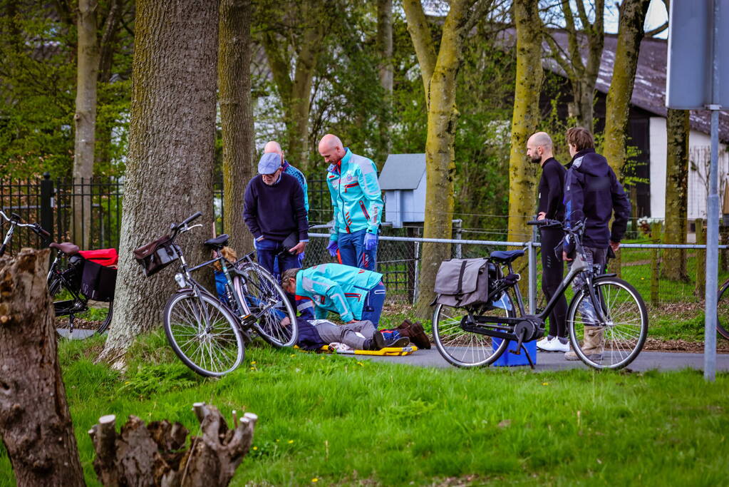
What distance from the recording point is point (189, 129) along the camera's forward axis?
1645 cm

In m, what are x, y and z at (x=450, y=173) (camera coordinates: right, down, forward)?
(1.16, -0.95, 23.59)

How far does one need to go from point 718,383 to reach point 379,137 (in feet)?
109

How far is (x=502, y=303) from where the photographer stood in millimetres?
14953

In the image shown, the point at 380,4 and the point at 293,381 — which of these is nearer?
the point at 293,381

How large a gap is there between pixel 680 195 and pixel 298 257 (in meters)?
11.9

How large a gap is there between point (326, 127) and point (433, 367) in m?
34.2

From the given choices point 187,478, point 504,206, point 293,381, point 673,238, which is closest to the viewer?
point 187,478

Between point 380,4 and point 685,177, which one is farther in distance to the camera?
point 380,4

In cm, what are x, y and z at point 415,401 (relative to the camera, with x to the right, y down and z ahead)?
(35, 109, 1204)

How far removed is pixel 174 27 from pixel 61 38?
977 inches

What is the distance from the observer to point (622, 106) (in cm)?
2459

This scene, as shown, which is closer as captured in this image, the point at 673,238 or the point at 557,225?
the point at 557,225

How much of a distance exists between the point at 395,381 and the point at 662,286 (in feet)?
33.5

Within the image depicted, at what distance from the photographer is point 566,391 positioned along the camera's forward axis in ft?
39.4

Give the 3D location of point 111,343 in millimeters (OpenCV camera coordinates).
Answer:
(-2352, 928, 16203)

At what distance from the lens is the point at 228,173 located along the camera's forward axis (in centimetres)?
2359

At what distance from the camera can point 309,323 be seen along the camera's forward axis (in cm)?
1727

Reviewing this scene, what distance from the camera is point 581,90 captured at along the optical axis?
4519cm

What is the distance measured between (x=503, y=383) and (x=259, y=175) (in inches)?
267

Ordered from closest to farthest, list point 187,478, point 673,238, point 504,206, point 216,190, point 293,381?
1. point 187,478
2. point 293,381
3. point 673,238
4. point 216,190
5. point 504,206

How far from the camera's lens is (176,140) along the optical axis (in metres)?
16.3

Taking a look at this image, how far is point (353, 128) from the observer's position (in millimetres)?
46000
